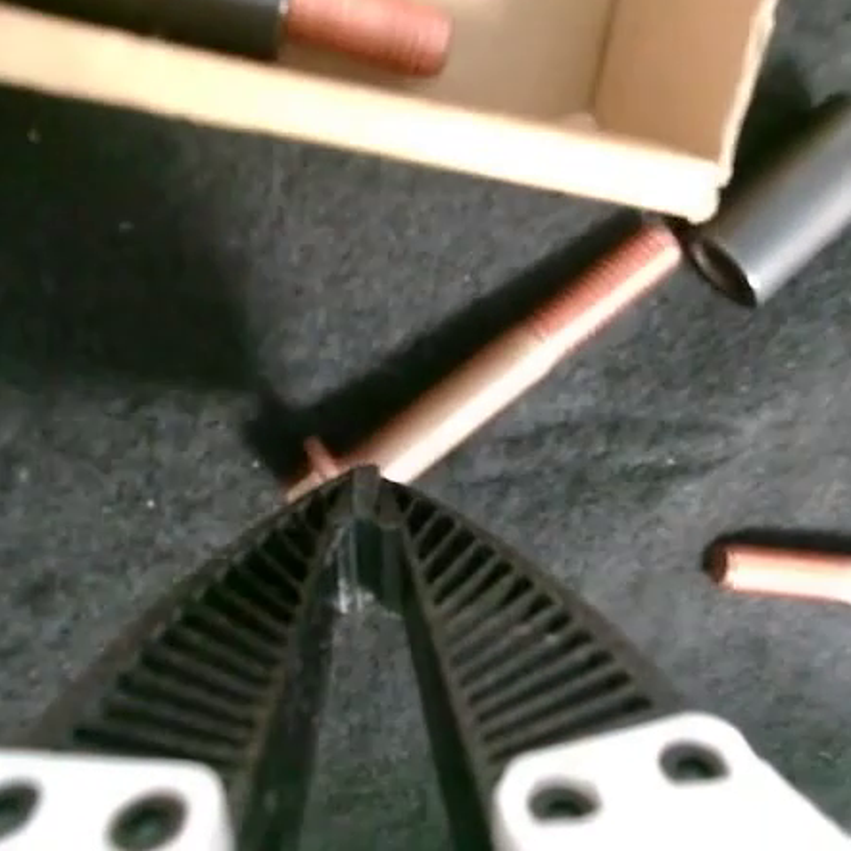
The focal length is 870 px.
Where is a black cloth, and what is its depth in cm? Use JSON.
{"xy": [91, 314], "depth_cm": 12.1}
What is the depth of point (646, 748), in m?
0.079
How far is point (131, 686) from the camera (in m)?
0.085
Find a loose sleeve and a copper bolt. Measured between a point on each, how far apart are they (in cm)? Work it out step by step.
Loose sleeve: pixel (803, 189), depth ≈ 13.0 cm
Copper bolt: pixel (502, 362), depth ≈ 12.9 cm
Gap in the image plane ≈ 5.2 cm
Depth gap = 13.0 − 12.9 = 0.1 cm
Distance = √(gap in the image plane² + depth gap²) = √(5.2² + 0.1²) = 5.2 cm
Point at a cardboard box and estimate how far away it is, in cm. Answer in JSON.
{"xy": [665, 102], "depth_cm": 11.6}
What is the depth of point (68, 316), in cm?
12.1
